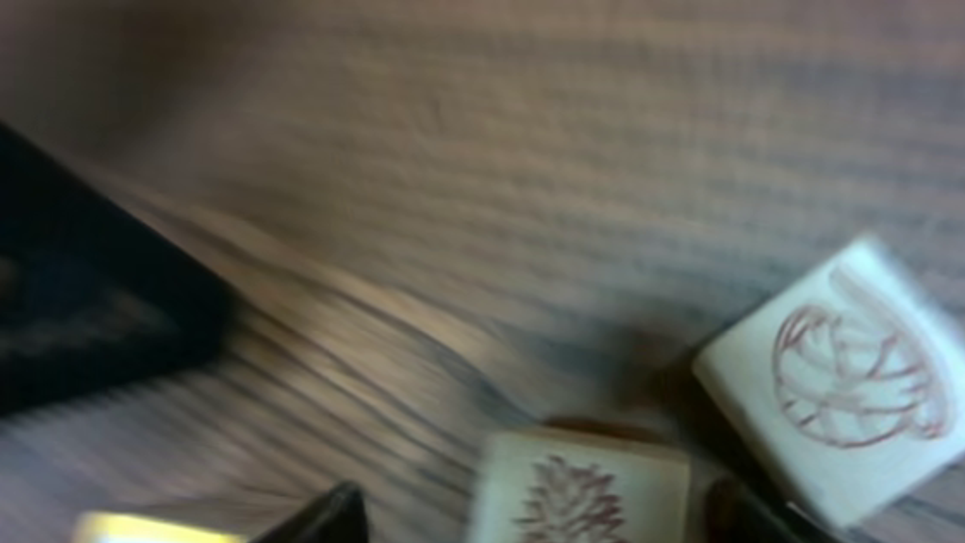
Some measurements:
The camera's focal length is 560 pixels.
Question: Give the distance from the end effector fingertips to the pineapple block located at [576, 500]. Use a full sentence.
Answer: The gap from the gripper tips to the pineapple block located at [576, 500] is around 1.6 centimetres.

